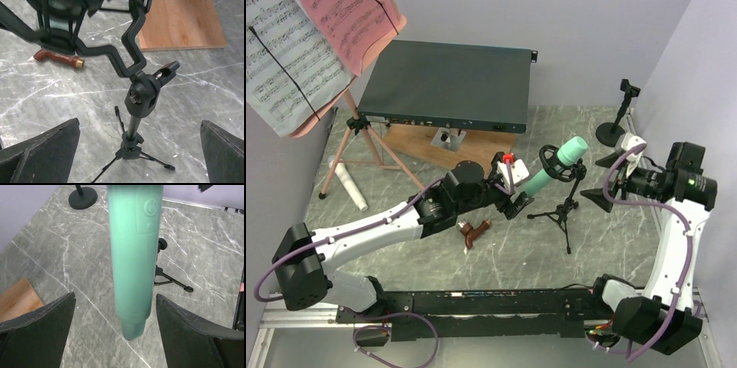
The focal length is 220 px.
Please report the distance between the lens and the surface at (54, 71). (in inches) 19.5 inches.
depth of the surface at (8, 53)
(in inches) 20.1 inches.
Please tell me the depth of the surface at (20, 95) as seen from the camera. (in inches) 18.5 inches.
I'd like the distance from the camera to the surface at (158, 118). (in inches) 17.8 inches.
What's the range from the camera to the surface at (145, 171), in inches? 16.1 inches.
What is the distance between the camera and the surface at (96, 16), in inches? 22.1 inches.
Say the depth of the surface at (22, 127). (in inches) 17.4 inches.
